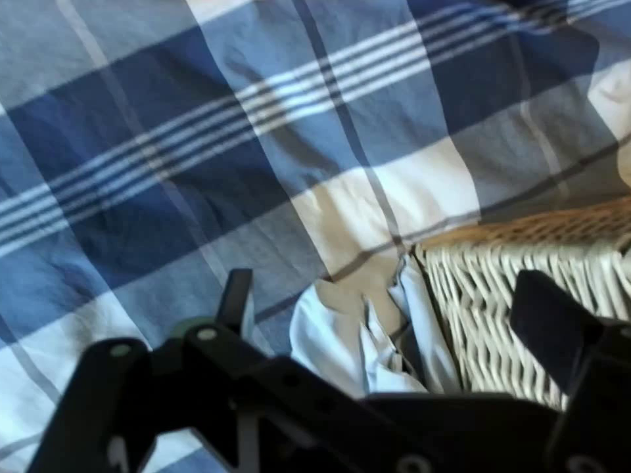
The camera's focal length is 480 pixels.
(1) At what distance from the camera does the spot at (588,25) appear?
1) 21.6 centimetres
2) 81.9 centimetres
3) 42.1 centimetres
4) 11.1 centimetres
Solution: 3) 42.1 centimetres
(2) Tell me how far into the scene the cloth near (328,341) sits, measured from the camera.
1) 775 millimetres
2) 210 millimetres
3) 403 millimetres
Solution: 3) 403 millimetres
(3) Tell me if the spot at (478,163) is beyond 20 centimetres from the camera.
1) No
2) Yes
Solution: 2) Yes
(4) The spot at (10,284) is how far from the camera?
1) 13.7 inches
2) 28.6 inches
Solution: 1) 13.7 inches
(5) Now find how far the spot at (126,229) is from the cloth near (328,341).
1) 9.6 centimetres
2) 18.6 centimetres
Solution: 2) 18.6 centimetres
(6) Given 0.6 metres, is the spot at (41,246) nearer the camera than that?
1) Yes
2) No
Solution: 1) Yes
